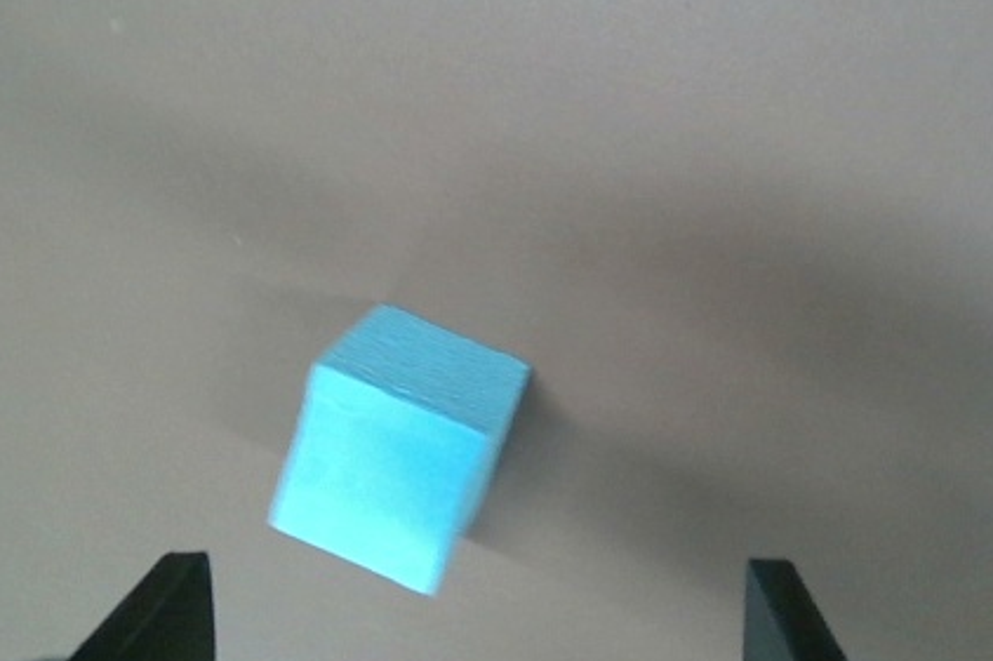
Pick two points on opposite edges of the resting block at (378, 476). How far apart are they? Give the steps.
Real size: about 8.3 cm
Opposite edges: (344, 558), (441, 331)
Apparent size = sqrt((441 - 344)^2 + (558 - 331)^2) = 247 px
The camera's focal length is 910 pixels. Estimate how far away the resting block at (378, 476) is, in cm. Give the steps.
Distance from the camera = focal length * real size / apparent size = 910 * 8.3 / 247 = 30.6 cm
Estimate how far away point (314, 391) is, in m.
0.285
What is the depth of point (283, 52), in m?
0.319
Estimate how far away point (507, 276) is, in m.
0.326
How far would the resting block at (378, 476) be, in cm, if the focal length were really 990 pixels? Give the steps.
Distance from the camera = focal length * real size / apparent size = 990 * 8.3 / 247 = 33.3 cm
